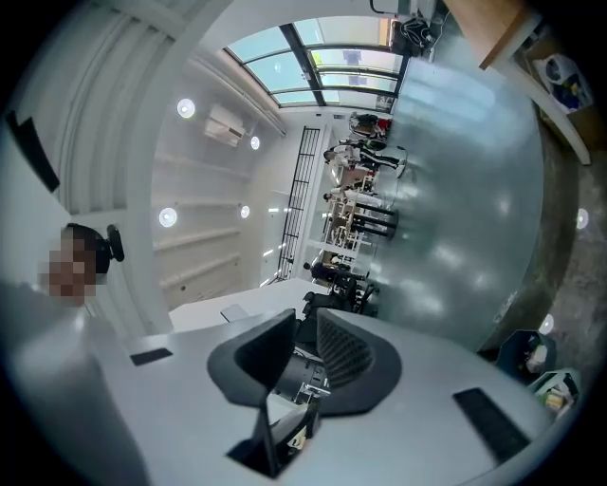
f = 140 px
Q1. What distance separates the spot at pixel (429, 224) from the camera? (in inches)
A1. 45.7

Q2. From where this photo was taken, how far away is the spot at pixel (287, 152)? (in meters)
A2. 6.510

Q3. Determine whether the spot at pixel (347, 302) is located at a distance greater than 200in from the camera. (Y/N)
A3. N

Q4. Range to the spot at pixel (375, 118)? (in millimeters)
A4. 3785

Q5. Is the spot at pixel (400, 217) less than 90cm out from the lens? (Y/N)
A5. N

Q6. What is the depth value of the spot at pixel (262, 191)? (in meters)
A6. 7.073

